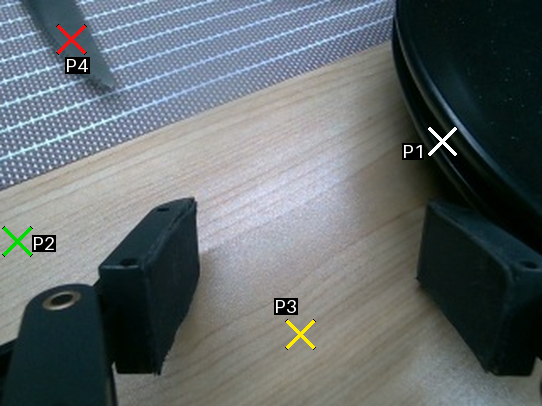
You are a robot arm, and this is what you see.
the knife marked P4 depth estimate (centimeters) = 14.8
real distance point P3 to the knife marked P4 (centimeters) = 14.3
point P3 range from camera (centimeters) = 9.8
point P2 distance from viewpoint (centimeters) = 10.9
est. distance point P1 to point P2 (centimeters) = 12.4
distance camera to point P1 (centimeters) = 9.6
